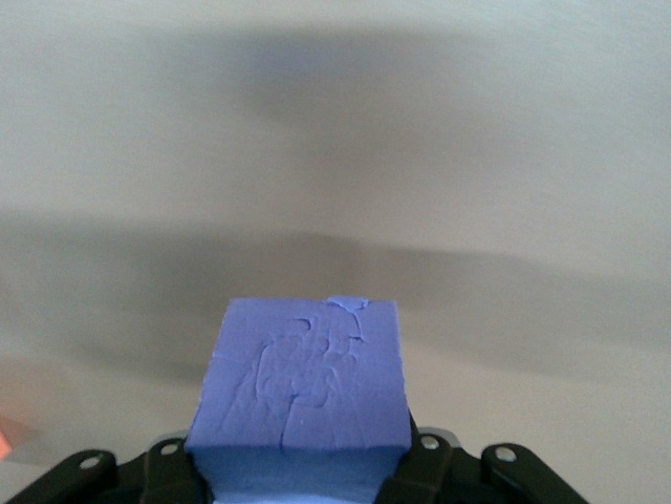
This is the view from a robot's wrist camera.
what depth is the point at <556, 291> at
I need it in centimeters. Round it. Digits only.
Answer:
21
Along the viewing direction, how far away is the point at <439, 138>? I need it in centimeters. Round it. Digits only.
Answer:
18
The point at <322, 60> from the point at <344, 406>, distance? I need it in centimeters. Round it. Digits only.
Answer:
14
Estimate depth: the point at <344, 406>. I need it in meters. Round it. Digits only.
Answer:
0.12
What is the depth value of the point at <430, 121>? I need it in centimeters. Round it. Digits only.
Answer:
18
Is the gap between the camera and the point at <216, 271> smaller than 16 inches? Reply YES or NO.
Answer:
YES.
